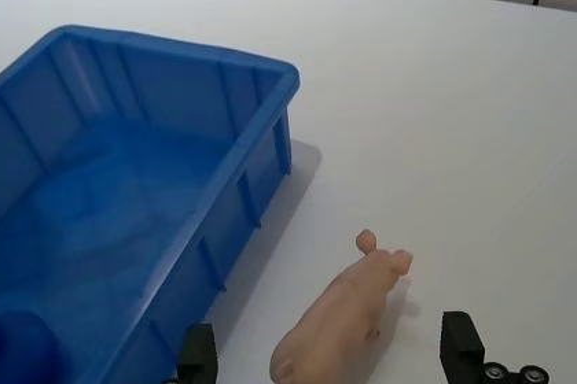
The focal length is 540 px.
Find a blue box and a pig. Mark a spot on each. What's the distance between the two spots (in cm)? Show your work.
Blue box: at (89, 200), depth ≈ 35.2 cm
Pig: at (312, 355), depth ≈ 22.8 cm
Difference across the image ≈ 15.9 cm
Depth difference = 35.2 − 22.8 = 12.4 cm
Straight-line distance = √(difference across the image² + depth difference²) = √(15.9² + 12.4²) = 20.2 cm
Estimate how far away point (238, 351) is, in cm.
28.3
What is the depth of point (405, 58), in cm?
44.6
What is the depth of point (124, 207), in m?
0.347
